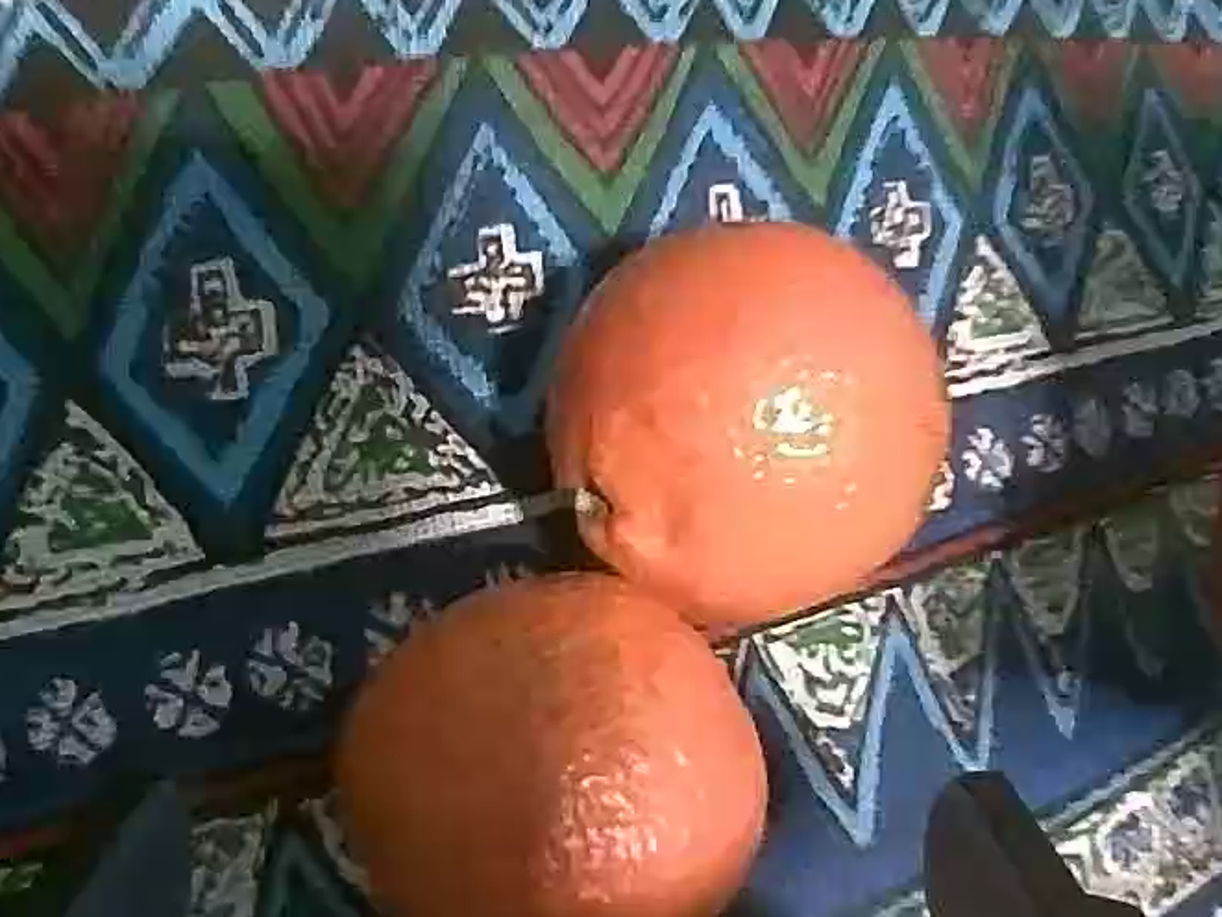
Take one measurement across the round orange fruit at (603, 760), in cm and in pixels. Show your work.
Real size: about 4.2 cm
Edges: (369, 883), (735, 692)
Size in pixels = sqrt((735 - 369)^2 + (883 - 692)^2) = 413 px
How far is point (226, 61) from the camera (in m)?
0.124
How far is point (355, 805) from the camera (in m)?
0.111
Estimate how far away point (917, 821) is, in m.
0.167
